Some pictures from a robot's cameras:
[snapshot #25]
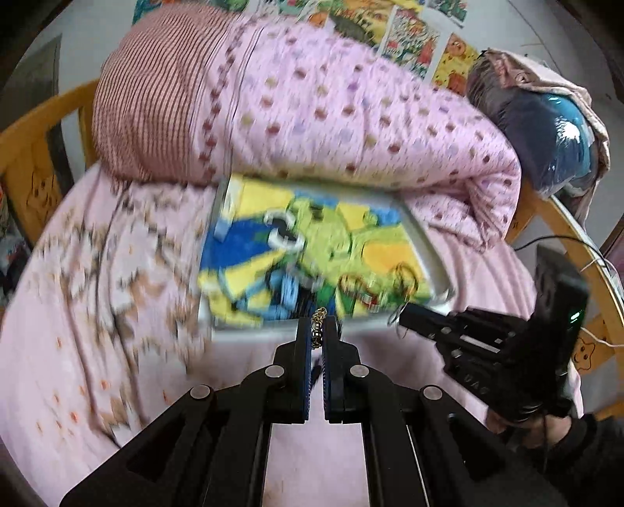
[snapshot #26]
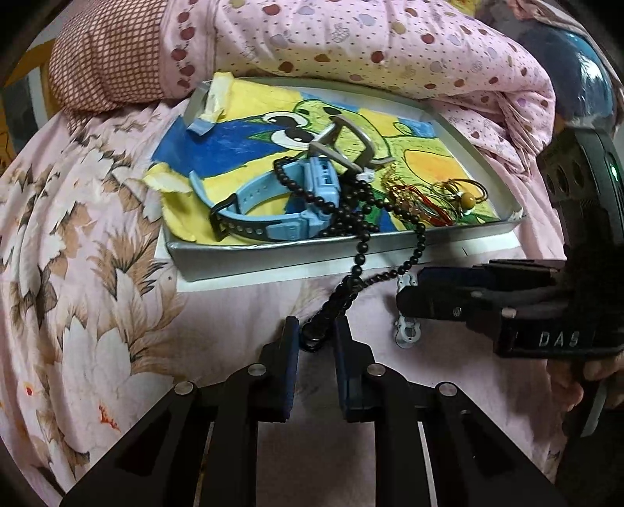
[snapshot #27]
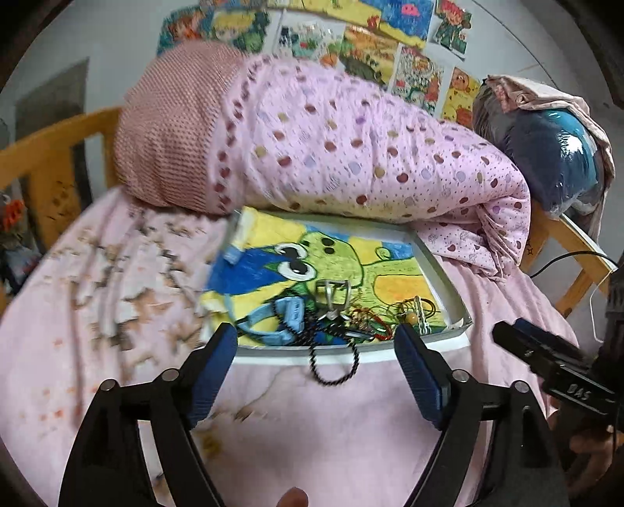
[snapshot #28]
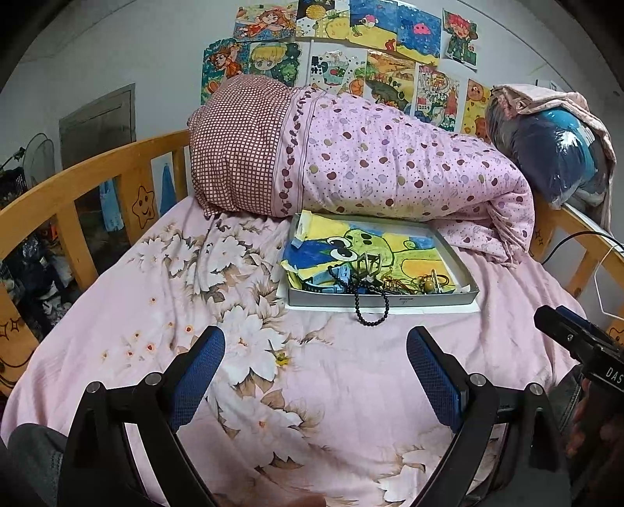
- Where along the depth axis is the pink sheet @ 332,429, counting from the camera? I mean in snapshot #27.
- The camera is 0.190 m from the pink sheet @ 332,429.
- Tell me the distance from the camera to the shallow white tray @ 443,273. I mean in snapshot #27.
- It's 0.373 m away.
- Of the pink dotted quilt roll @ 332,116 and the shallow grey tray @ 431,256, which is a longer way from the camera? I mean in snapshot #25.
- The shallow grey tray is further away.
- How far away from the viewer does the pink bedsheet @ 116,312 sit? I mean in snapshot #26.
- Around 0.099 m.
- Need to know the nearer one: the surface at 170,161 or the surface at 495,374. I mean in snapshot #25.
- The closer one is the surface at 495,374.
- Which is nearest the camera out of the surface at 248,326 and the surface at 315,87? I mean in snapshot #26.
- the surface at 248,326
